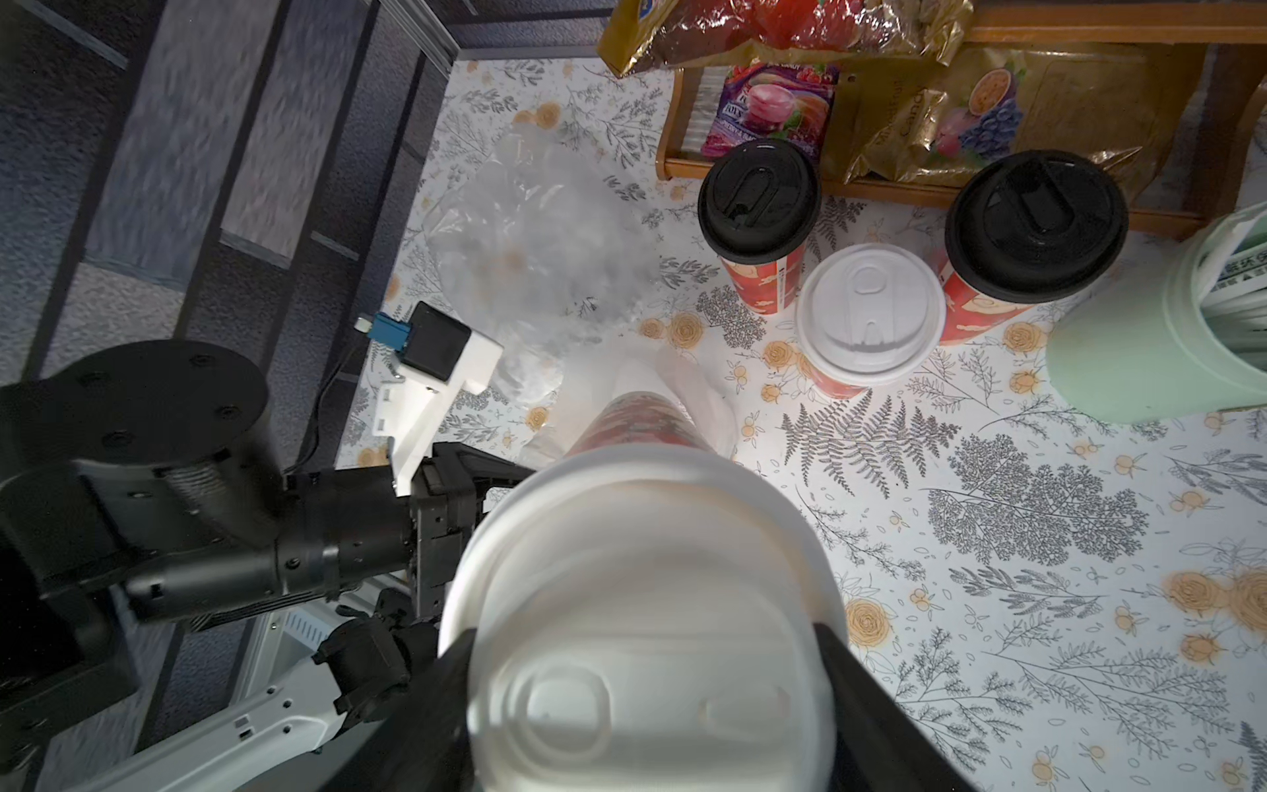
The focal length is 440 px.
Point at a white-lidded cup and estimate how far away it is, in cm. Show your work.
Position in the image: (868, 311)
Edges: (840, 249), (898, 380)
Size in pixels = √((898 - 840)² + (380 - 249)²) = 143 px
Physical size ≈ 8.8 cm
Distance = focal length · physical size / size in pixels = 440 · 8.8 / 143 = 27.1 cm
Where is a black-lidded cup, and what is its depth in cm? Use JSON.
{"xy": [759, 195], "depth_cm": 31.5}
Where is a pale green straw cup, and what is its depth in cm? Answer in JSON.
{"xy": [1137, 356], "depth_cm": 30.6}
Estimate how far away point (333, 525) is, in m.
0.220
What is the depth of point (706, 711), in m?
0.073
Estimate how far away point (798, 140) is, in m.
0.469
